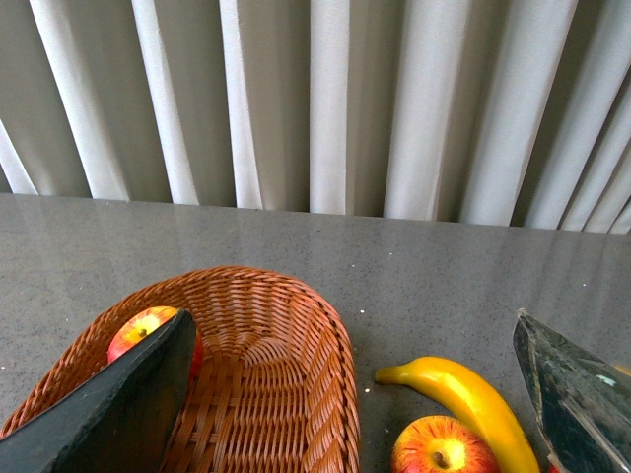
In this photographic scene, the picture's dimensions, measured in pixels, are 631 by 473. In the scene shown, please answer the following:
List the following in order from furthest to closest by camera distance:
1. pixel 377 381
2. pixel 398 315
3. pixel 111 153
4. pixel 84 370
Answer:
pixel 111 153 → pixel 398 315 → pixel 377 381 → pixel 84 370

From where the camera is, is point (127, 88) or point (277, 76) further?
point (127, 88)

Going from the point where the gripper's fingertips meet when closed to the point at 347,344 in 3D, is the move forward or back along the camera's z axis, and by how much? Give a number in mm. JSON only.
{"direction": "forward", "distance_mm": 222}

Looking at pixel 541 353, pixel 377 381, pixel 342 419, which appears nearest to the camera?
pixel 541 353

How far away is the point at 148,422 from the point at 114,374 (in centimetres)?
1.3

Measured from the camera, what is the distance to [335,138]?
593 millimetres

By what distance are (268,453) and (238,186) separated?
1.532ft

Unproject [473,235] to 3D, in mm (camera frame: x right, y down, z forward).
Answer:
(256, -9, 631)

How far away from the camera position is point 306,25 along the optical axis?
55.2 cm

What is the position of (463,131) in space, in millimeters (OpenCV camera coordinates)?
(231, -169, 604)

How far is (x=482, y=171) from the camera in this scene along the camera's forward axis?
0.62 meters

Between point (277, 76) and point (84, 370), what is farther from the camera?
point (277, 76)

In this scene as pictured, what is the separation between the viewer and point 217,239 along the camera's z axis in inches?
23.90

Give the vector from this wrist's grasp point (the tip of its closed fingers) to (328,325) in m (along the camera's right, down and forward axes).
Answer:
(0.004, 0.053, 0.242)

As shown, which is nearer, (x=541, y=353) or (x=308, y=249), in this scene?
(x=541, y=353)

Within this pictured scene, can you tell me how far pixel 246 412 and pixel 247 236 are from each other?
331 mm

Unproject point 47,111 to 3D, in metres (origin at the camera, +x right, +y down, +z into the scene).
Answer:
(-0.454, -0.220, 0.661)

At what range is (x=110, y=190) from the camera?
0.72 meters

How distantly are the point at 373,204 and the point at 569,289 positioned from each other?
322 millimetres

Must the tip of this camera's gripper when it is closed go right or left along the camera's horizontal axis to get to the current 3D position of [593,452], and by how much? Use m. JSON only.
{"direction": "right", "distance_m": 0.044}

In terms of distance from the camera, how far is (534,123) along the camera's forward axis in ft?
1.81

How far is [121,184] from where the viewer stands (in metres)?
0.70

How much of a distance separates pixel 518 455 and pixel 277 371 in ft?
0.67

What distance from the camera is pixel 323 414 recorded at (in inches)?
11.64

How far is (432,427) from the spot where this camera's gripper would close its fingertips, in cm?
22.2

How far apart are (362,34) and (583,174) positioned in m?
0.40

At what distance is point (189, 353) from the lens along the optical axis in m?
0.10
